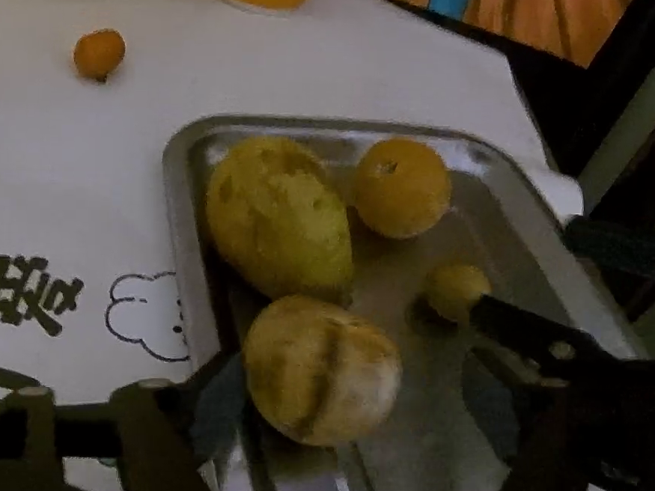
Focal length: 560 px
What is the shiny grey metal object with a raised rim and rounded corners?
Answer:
A metal tray
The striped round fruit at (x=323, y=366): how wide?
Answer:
My estimate is 2.0 inches.
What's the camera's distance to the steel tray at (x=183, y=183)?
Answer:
That's 9.1 inches.
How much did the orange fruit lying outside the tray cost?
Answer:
Can't tell from the photo
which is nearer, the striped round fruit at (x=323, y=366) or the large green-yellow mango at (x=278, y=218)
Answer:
That would be the striped round fruit.
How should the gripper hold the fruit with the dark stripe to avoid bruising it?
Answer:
Gently, around its sides
